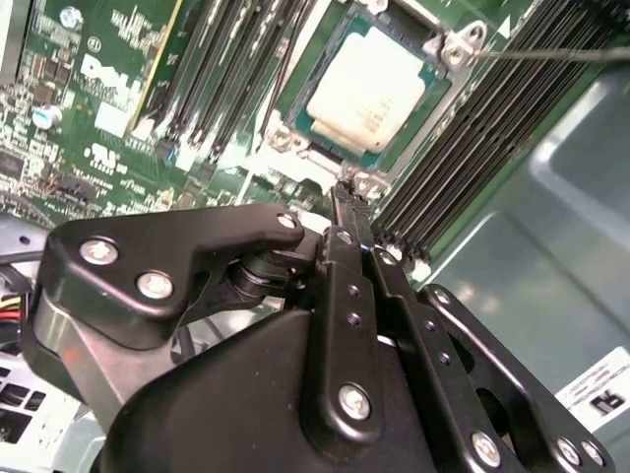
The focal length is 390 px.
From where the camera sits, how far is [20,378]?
0.665 feet

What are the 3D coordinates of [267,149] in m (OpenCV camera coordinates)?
(-0.022, -0.040, 0.185)

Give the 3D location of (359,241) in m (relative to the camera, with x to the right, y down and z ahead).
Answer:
(0.016, 0.002, 0.132)

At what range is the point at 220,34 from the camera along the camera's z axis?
0.16m

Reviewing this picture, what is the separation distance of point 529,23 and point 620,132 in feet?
0.20

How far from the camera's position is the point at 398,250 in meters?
0.21

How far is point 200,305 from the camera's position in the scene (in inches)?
3.92

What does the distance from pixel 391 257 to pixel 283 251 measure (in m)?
0.04

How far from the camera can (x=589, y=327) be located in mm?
139

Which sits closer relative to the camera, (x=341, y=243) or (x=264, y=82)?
(x=341, y=243)

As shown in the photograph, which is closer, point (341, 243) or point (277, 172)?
point (341, 243)

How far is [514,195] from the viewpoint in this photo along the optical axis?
0.654 feet

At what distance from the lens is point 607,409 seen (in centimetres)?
12.3

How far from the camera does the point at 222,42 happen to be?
0.16m

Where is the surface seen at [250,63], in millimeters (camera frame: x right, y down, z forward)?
(-27, -74, 168)

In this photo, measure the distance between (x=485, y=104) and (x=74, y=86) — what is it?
188mm

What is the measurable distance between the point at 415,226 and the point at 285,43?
0.373 feet

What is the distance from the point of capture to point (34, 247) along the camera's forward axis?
0.743 ft

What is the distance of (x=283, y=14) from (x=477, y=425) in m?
0.16

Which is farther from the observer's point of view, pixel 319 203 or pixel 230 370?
pixel 319 203

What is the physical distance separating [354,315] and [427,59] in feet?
0.43

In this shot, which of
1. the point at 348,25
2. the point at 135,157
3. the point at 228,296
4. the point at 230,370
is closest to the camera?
the point at 230,370

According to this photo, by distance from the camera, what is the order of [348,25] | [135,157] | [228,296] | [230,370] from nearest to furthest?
[230,370] → [228,296] → [348,25] → [135,157]
